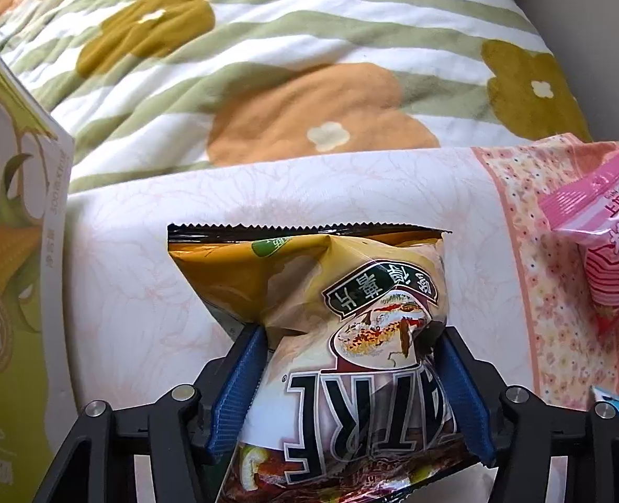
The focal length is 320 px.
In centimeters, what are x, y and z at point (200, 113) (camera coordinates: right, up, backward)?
(-13.7, 16.5, -35.1)

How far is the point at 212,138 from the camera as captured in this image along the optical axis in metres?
0.345

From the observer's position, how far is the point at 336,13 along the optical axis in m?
0.440

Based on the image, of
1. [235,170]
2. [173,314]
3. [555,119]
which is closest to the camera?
[173,314]

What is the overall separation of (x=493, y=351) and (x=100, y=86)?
55.5cm

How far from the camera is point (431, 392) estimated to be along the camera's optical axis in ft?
0.269

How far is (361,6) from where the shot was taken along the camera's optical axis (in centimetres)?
45.0

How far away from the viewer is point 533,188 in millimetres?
182

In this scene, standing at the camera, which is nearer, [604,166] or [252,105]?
[604,166]

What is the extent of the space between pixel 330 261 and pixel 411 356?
0.035 meters

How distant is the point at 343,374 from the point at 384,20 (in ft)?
1.916

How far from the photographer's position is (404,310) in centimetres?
8.9

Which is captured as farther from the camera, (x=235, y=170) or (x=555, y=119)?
(x=555, y=119)

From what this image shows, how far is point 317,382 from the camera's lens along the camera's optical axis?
0.080 m

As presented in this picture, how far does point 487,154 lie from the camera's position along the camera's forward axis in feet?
0.636

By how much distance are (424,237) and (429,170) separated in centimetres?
9.2

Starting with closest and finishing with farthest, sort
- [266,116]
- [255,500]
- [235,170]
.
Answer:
1. [255,500]
2. [235,170]
3. [266,116]

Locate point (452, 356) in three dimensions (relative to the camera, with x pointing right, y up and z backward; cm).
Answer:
(4.1, -3.1, -8.4)

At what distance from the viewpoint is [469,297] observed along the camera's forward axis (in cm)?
16.0

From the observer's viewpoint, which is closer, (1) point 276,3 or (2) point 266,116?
(2) point 266,116

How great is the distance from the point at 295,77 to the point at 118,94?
0.254 m

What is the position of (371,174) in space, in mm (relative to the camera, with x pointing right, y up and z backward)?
(34, 43, -174)

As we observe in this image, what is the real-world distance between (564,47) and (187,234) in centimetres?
99.3
